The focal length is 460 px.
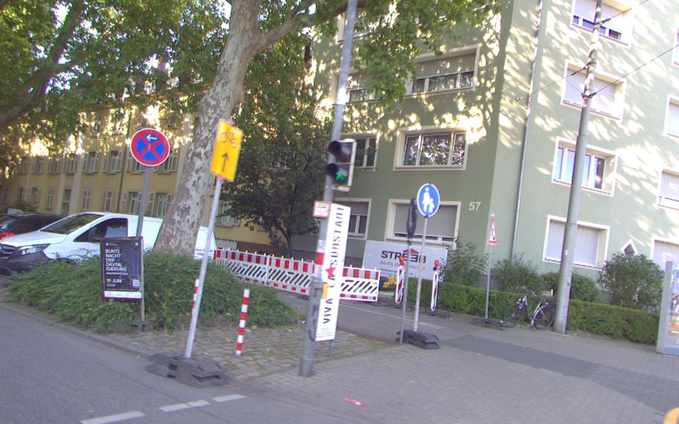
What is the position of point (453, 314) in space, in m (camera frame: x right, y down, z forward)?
(3.34, 2.87, 13.31)

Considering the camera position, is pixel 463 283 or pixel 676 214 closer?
pixel 463 283

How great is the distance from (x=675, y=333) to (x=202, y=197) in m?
12.3

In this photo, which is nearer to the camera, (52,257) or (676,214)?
(52,257)

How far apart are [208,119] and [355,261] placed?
11.0 metres

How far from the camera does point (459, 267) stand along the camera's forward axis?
46.7ft

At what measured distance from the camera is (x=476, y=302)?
13143 mm

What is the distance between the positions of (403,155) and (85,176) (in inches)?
1128

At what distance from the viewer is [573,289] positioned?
584 inches

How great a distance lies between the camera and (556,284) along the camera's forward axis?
15313mm

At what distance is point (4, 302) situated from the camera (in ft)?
27.1

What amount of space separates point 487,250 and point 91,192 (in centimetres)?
3154

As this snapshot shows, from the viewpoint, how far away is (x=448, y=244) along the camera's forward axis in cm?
1770

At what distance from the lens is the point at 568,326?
13.3 metres

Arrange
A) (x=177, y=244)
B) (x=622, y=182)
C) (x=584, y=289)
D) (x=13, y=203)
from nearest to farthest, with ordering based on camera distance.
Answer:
(x=177, y=244) < (x=584, y=289) < (x=622, y=182) < (x=13, y=203)

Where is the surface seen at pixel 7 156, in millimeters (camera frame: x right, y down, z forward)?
(-33832, -5351, 47834)

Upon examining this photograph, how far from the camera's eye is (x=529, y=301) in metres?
12.9

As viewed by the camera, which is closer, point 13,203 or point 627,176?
point 627,176

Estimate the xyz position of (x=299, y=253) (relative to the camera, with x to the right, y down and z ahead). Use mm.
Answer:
(-1885, 1883, 21834)

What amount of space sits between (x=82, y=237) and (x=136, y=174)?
78.2 feet

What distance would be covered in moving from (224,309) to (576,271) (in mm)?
12069

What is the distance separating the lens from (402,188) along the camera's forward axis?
744 inches

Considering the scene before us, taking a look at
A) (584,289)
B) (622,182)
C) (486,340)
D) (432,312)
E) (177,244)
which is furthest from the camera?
(622,182)
